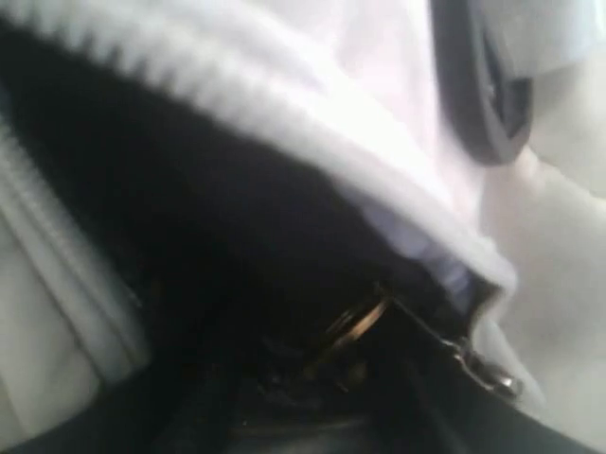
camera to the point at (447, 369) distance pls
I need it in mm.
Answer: 84 mm
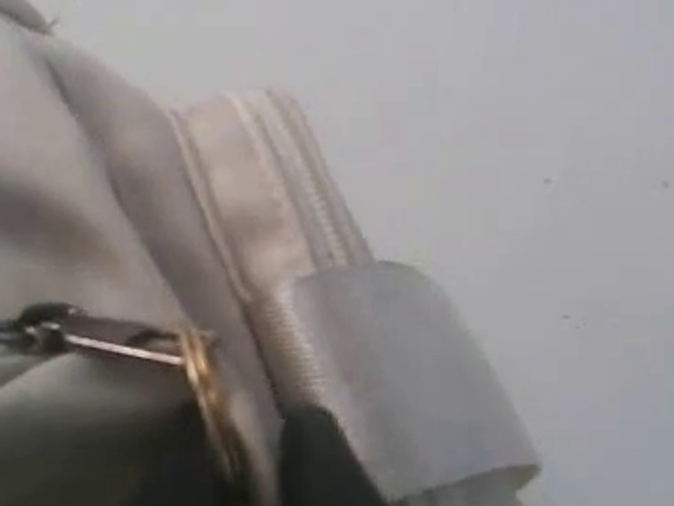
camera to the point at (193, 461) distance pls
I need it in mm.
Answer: 100 mm
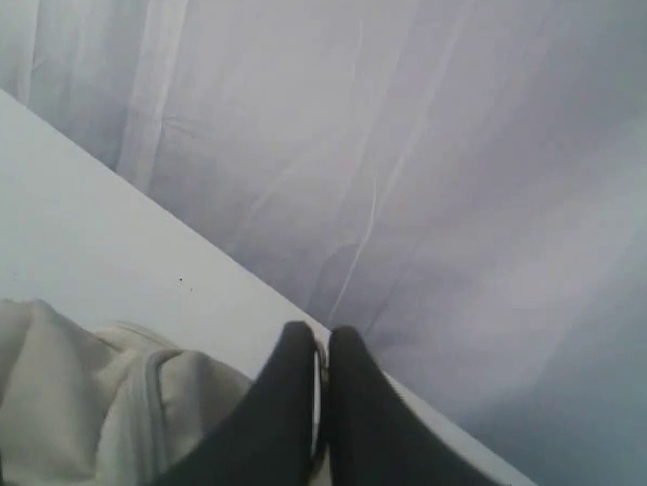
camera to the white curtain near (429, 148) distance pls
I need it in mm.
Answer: 503 mm
